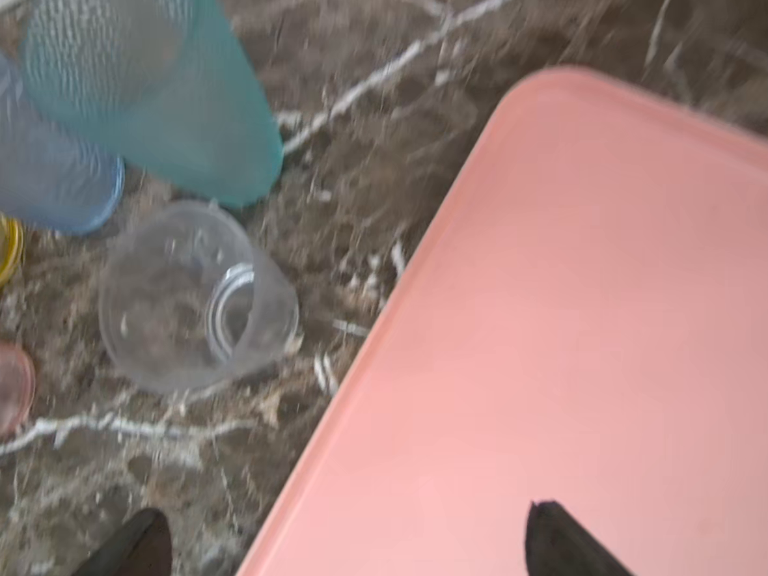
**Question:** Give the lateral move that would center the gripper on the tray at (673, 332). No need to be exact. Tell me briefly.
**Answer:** 155 mm to the right, approximately.

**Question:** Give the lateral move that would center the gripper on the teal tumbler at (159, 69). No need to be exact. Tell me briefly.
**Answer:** 68 mm to the left, approximately.

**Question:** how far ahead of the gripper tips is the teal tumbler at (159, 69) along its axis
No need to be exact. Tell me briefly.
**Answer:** About 117 mm.

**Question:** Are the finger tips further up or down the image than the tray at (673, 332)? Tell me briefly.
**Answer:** The finger tips are further down in the image.

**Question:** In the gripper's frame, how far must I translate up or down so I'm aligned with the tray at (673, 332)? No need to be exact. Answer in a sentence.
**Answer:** Shift 26 mm down.

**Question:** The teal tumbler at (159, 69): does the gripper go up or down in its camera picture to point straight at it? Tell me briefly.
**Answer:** Up.

